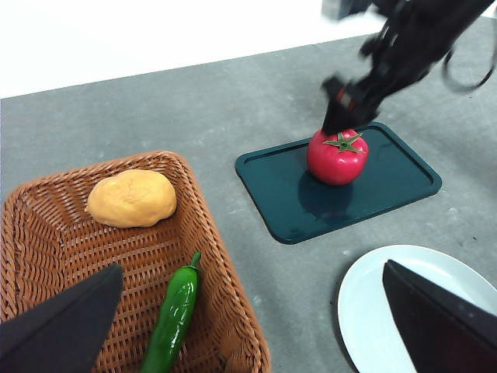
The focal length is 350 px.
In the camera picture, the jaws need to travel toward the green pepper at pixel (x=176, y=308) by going down.
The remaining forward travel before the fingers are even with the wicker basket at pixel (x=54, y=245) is 9.8 in.
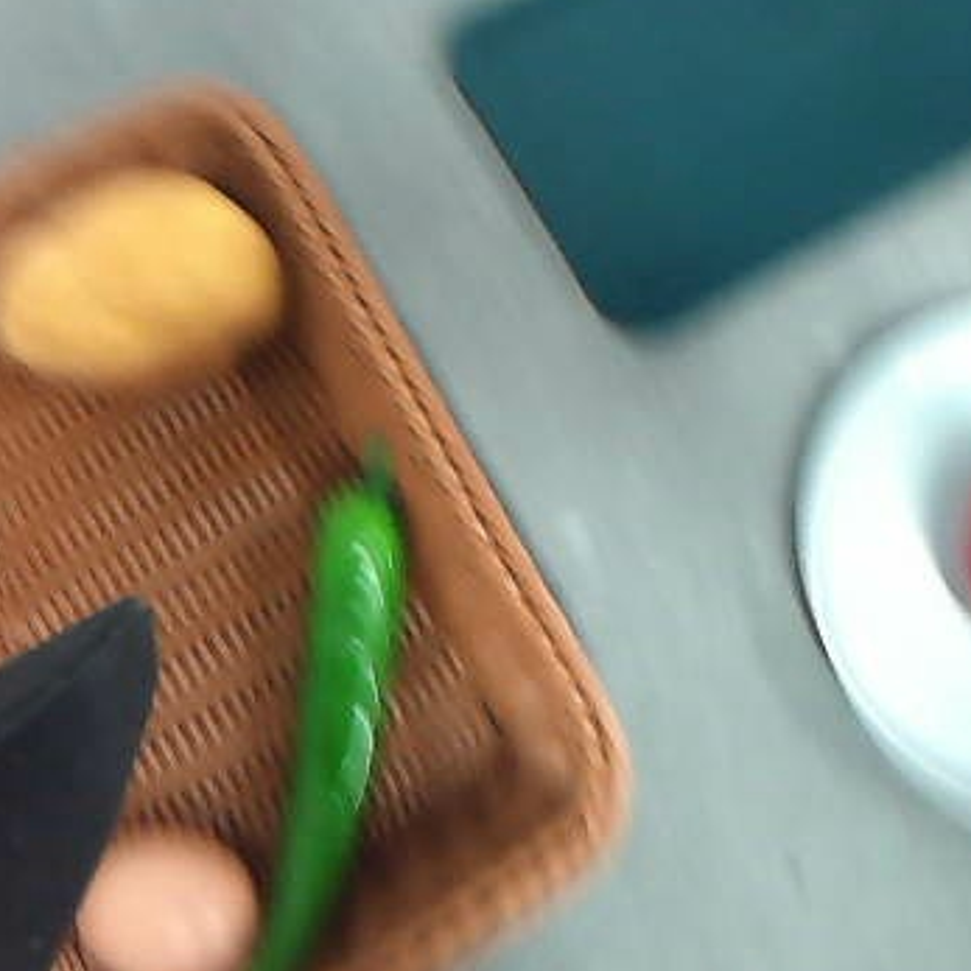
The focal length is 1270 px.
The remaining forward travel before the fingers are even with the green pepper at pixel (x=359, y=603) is 10.2 in.
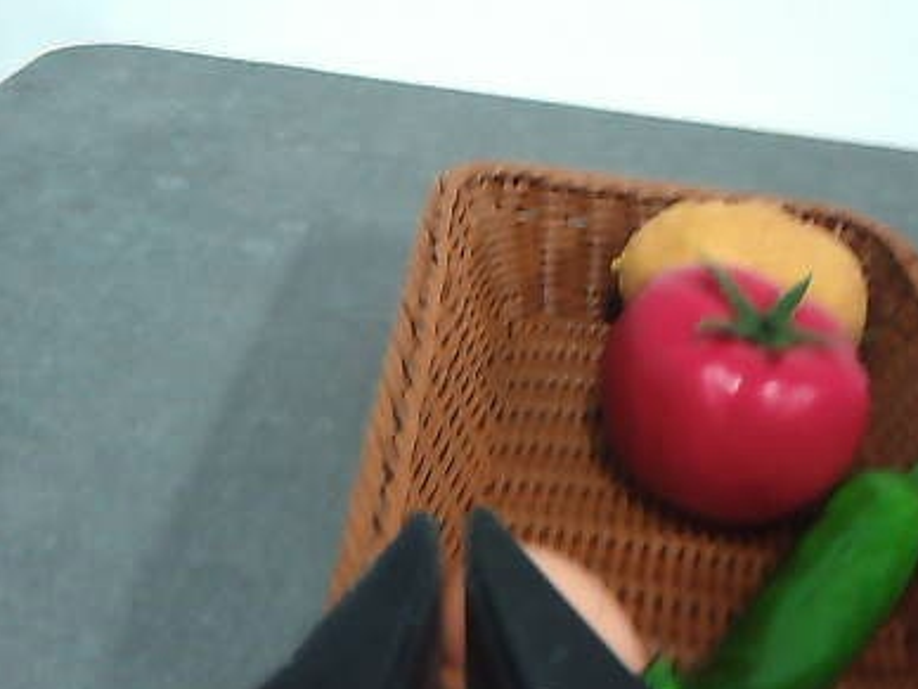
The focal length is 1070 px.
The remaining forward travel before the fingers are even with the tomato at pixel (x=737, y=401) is 7.1 in.
